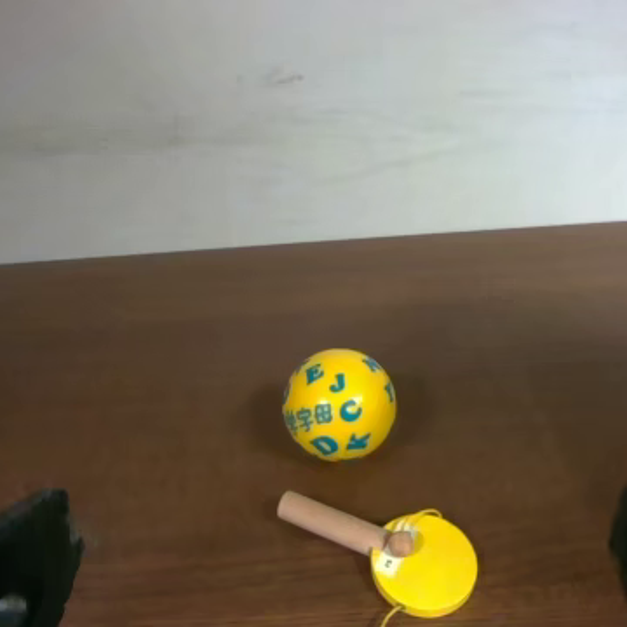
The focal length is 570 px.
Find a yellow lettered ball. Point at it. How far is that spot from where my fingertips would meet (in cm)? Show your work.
Where the fingertips would meet: at (343, 514), depth ~ 9.5 cm
Yellow lettered ball: at (338, 401), depth ~ 30.2 cm
Ahead = object depth - fingertip depth = 30.2 - 9.5 = 20.7 cm
Right of the fingertips ~ -0.5 cm
Down from the fingertips ~ 1.3 cm
Total distance = sqrt(ahead**2 + right**2 + down**2) = sqrt(20.7**2 + (-0.5)**2 + 1.3**2) = 20.7 cm
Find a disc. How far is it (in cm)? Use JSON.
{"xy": [427, 580], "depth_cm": 25.6}
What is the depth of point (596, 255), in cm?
56.2
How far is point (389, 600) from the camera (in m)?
0.256
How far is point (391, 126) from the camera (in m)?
0.574
